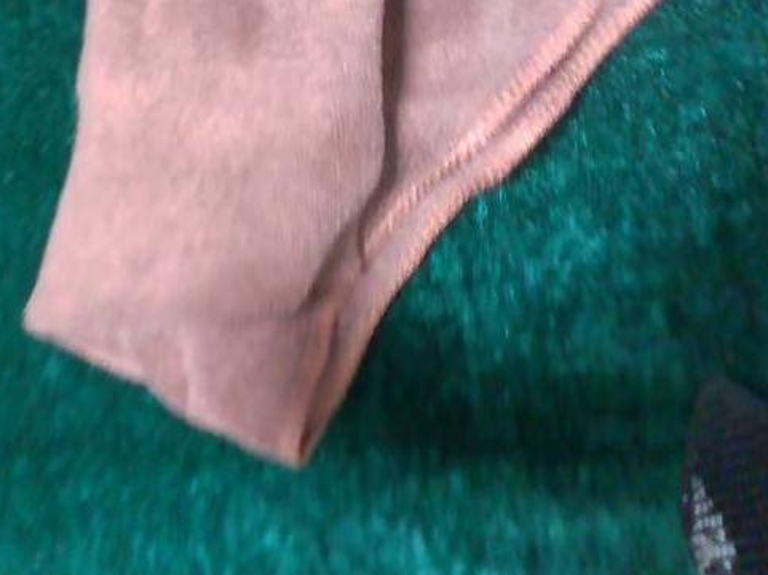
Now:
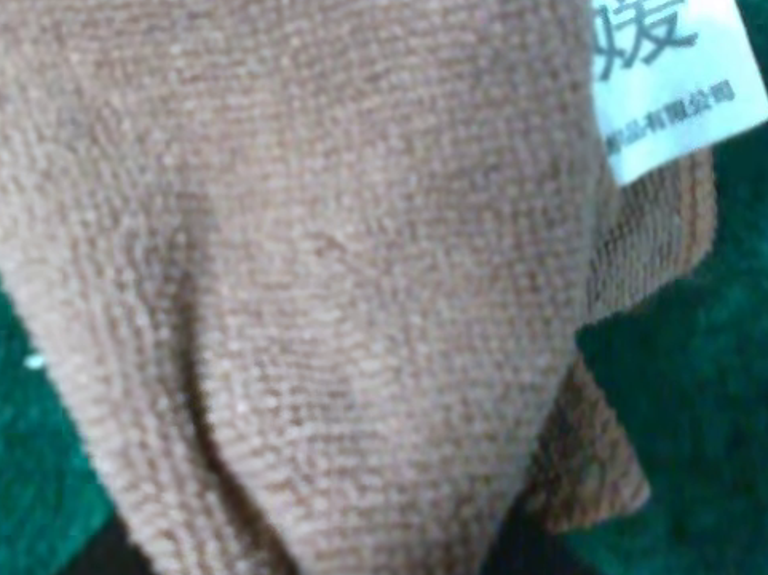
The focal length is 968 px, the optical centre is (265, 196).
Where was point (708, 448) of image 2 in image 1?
[702, 236]
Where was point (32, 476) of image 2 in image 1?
hidden
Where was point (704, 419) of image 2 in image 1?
[697, 210]
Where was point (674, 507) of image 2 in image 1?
[675, 292]
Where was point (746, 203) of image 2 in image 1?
[722, 11]
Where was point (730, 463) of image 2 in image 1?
[724, 251]
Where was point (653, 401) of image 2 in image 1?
[650, 195]
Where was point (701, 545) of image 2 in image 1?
[702, 328]
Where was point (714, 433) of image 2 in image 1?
[707, 223]
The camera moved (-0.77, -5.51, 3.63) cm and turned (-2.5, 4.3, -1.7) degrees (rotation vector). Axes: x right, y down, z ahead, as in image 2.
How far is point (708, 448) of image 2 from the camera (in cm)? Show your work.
In image 1: (702, 236)
Lens distortion: small
With the camera's turn undone = (702, 236) rotated by (2.5, -4.3, 1.7) degrees = (616, 205)
Parallax in y = 205 − 448 = -243 px
Pixels from centre = 205 − 196 = 9 px
Depth = (focal length × move down − pixels from centre × move ahead) ÷ parallax = (968 × (-5.51) − 9 × 3.63) ÷ (-243) = (-5333.68 − 32.67) ÷ (-243) = -5366.35 ÷ (-243) = 22.1 cm
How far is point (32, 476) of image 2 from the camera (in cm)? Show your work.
In image 1: hidden, so can't triangulate
Depth by eye ≈ 22.3 cm
